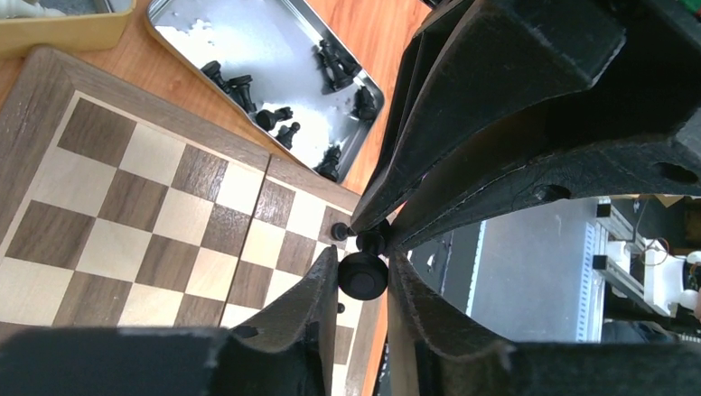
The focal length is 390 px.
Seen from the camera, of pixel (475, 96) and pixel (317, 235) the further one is pixel (317, 235).
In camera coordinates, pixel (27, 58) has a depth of 21 cm.
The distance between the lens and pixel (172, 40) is 28 cm.
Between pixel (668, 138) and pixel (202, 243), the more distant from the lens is pixel (202, 243).
